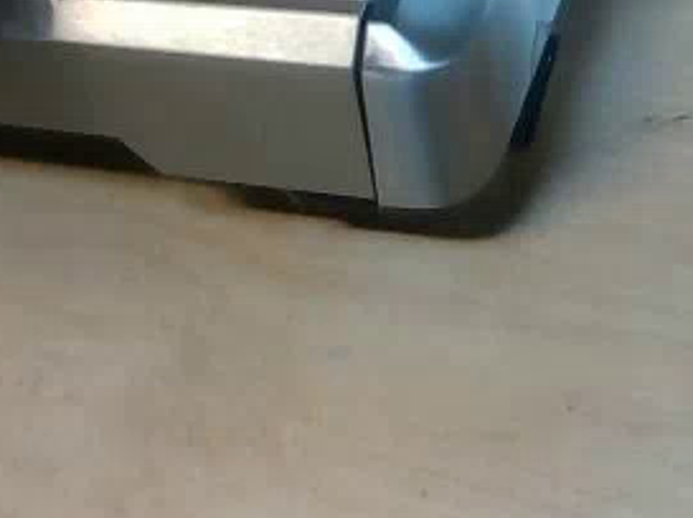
**Question:** From where this photo was taken, how far away is the spot at pixel (11, 415)? Use millimeters. A rough figure will do.
**Answer:** 363 mm

**Question:** How far away does the spot at pixel (331, 3) sit from the point where this was shot? Use millimeters. A rough figure will do.
**Answer:** 329 mm

**Question:** Estimate how far from the lens the spot at pixel (590, 333) is. Use millimeters. A rough figure will do.
**Answer:** 332 mm

